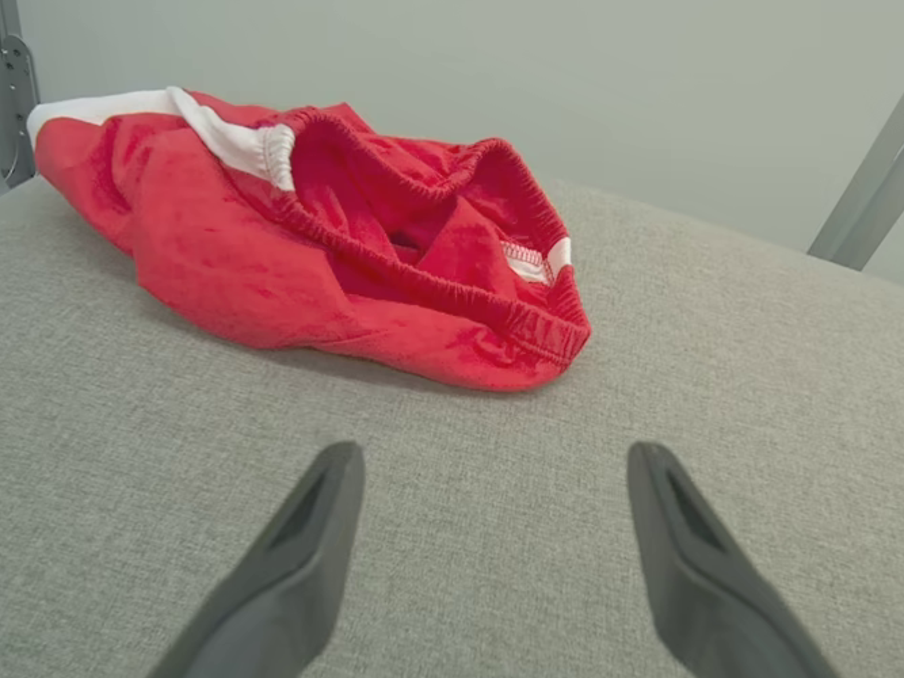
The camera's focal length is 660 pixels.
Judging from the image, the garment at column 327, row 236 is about 0.235 m long.
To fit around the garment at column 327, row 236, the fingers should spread 0.094 m.
